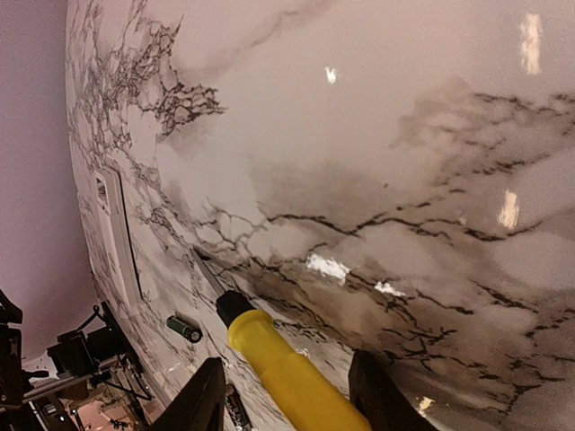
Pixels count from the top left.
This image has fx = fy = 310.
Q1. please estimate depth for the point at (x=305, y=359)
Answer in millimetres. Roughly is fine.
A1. About 91 millimetres.

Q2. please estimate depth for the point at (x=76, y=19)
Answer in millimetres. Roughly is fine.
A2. About 321 millimetres.

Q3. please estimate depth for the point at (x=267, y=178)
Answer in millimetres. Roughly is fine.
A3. About 106 millimetres.

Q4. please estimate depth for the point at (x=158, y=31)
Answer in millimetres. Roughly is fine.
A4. About 142 millimetres.

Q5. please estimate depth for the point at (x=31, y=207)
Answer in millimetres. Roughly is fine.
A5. About 516 millimetres.

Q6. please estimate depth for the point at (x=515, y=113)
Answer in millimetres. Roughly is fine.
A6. About 48 millimetres.

